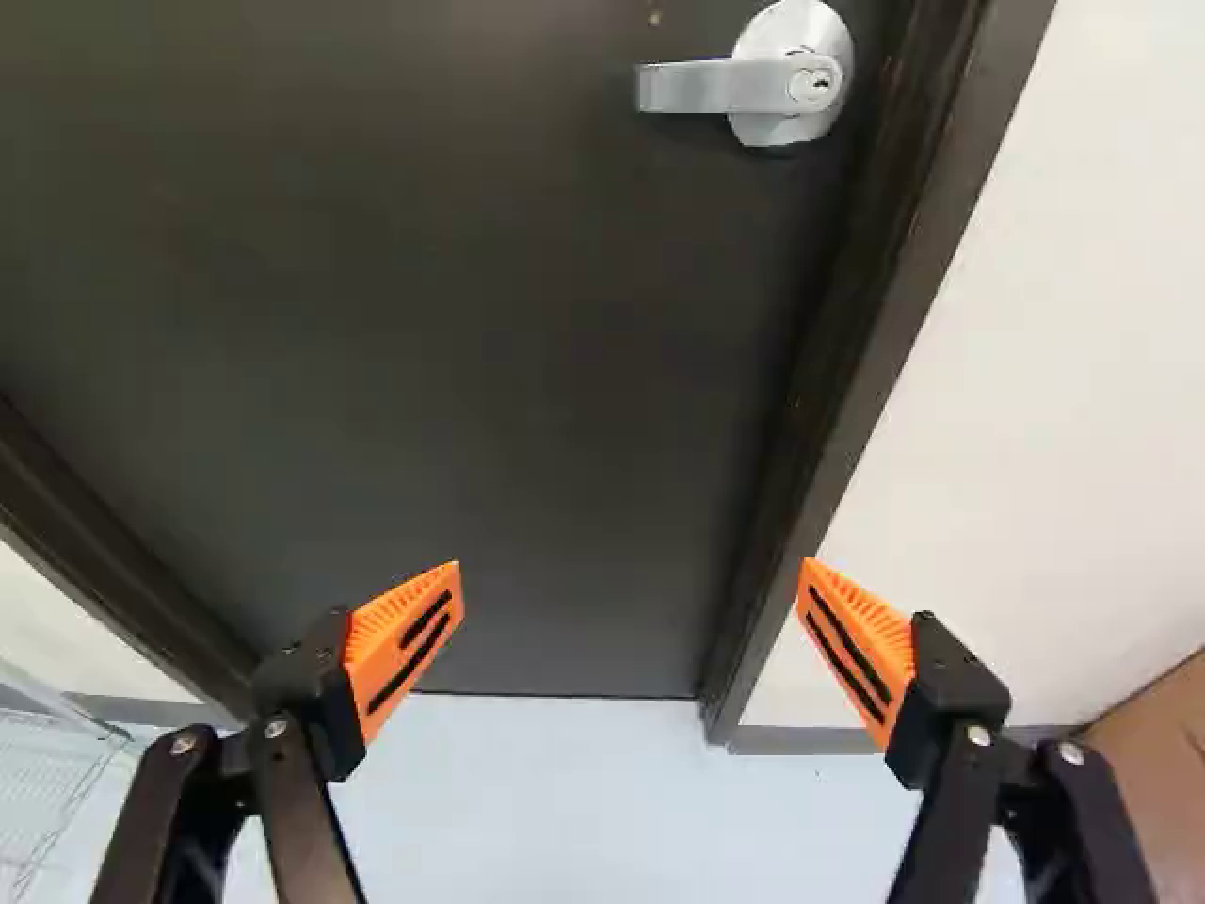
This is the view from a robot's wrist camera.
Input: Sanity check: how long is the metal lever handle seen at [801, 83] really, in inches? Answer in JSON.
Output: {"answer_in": 5.1}
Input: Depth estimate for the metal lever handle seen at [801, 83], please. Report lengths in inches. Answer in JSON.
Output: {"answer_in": 10.3}
